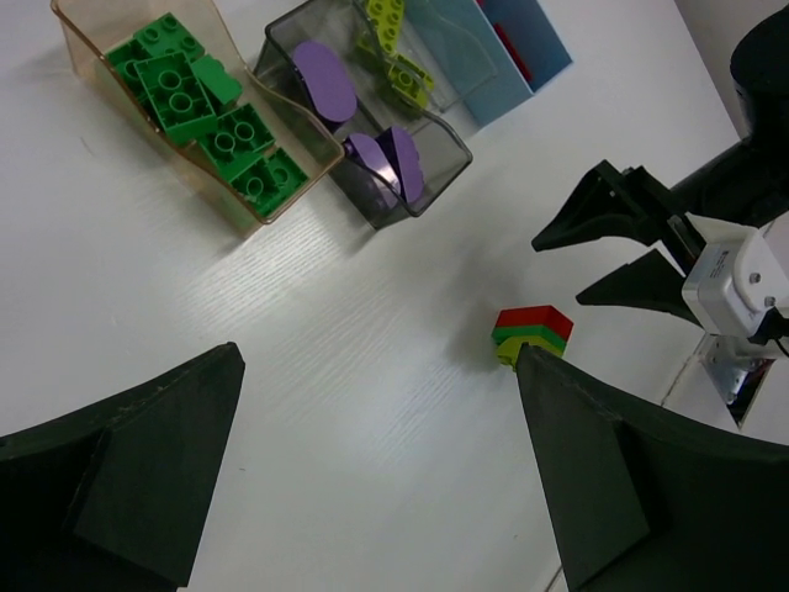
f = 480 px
Question: the dark green lego at pixel 181,107, width
Answer: About 3.4 cm.

Question: wondering how long the dark green lego at pixel 181,107 is
Answer: Around 5.1 cm, longest side.

Question: What depth would a depth sensor at the camera report for the dark green lego at pixel 181,107?
Answer: 30.4 cm, roughly.

